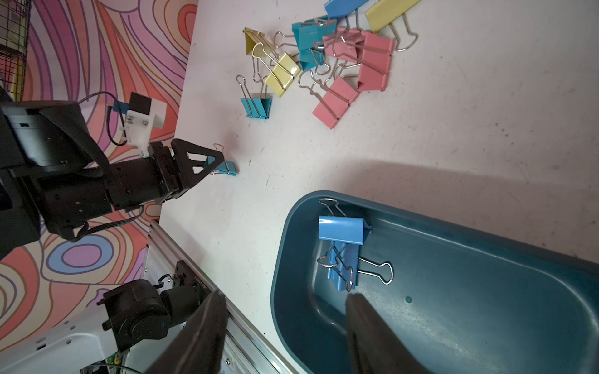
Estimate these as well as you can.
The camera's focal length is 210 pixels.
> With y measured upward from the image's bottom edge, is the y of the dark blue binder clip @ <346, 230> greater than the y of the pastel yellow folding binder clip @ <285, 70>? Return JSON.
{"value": "no"}
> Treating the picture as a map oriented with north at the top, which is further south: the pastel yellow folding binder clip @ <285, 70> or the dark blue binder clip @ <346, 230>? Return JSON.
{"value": "the dark blue binder clip"}
